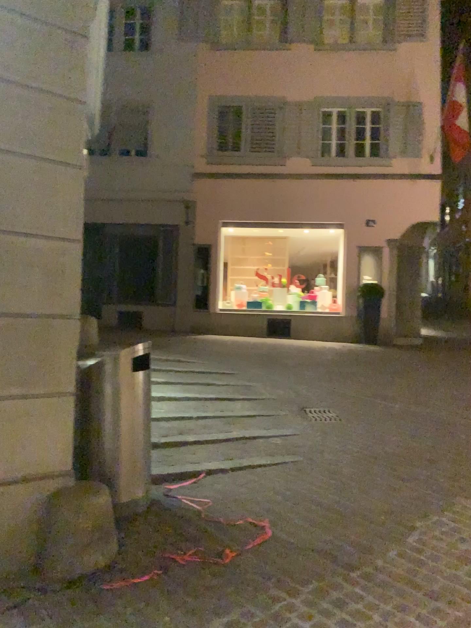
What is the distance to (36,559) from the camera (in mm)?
2982

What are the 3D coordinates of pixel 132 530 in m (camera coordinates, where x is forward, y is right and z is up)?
(3.38, -0.66, -1.44)

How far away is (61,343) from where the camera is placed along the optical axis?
3199mm

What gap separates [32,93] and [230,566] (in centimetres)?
298

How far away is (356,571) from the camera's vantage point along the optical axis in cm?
288

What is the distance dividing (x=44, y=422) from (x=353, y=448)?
9.24 ft

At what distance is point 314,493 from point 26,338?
2.32 metres

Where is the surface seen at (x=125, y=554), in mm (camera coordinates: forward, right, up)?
(3105, -650, -1469)

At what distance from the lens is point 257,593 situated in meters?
2.69

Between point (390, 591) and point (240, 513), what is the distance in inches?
45.9

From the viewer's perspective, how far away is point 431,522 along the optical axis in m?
3.43

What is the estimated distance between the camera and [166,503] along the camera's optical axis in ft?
12.3

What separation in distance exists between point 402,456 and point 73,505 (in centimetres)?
287

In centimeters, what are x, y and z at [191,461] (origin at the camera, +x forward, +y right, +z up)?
(445, -37, -131)

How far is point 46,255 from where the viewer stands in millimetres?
3139

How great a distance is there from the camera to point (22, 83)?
306 cm

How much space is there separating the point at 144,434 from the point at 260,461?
4.02 feet

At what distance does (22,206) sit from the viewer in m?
3.06
